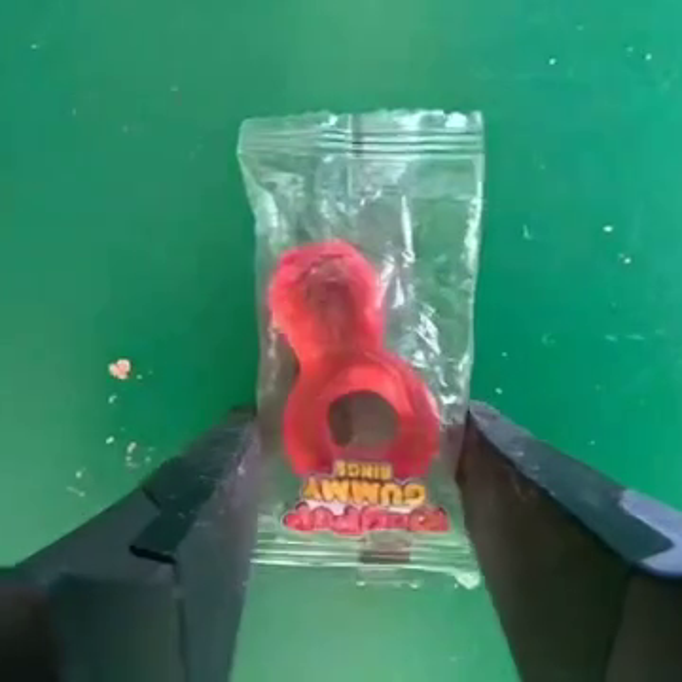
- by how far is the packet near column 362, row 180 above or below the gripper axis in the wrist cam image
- up 4.5 centimetres
